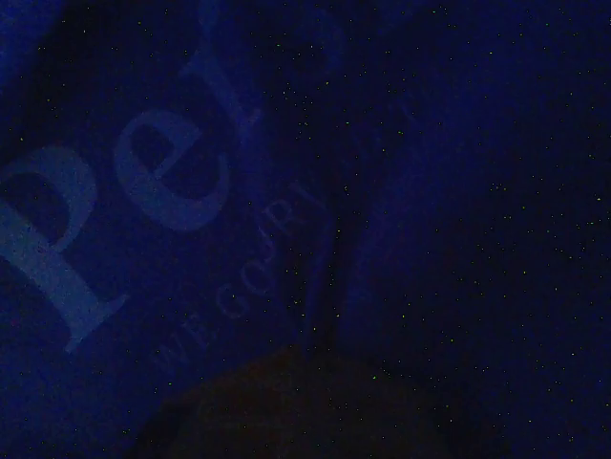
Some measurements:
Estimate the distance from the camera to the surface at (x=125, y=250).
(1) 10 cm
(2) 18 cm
1
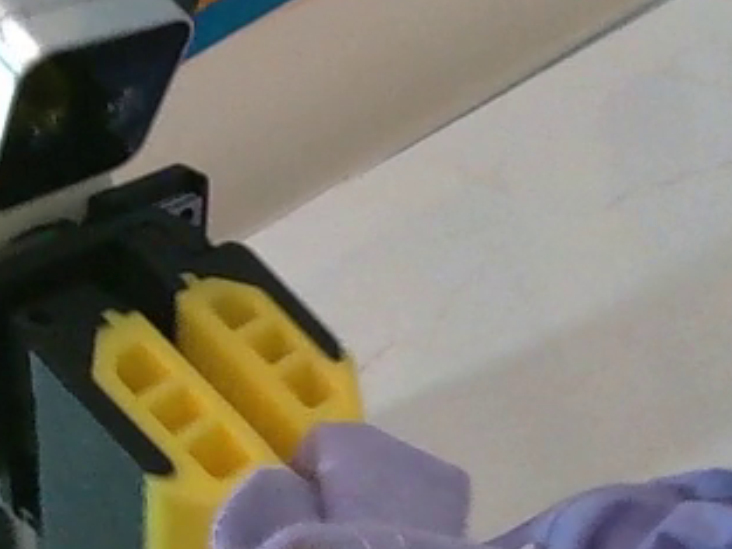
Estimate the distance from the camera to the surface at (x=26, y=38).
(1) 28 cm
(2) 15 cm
2
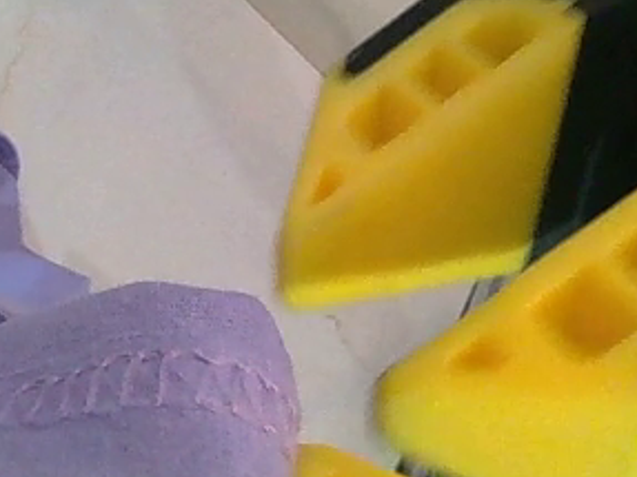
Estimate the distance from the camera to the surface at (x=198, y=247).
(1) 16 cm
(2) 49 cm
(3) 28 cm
2
